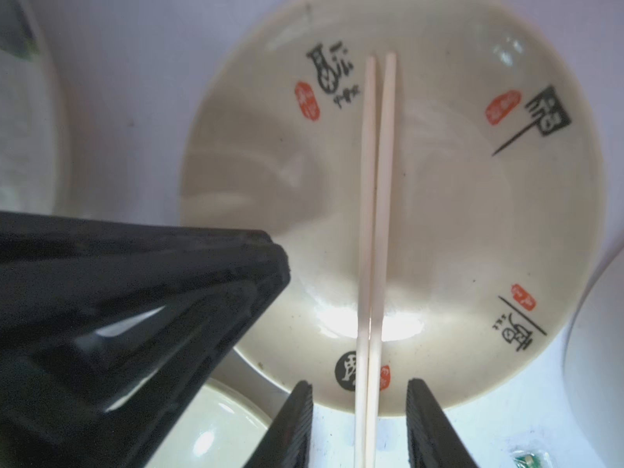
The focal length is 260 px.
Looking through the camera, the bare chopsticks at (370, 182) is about 4 inches away.
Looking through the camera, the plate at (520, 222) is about 4 inches away.
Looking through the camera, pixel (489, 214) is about 4 inches away.
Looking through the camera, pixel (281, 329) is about 5 inches away.
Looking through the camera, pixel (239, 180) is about 4 inches away.
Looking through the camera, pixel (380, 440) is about 5 inches away.
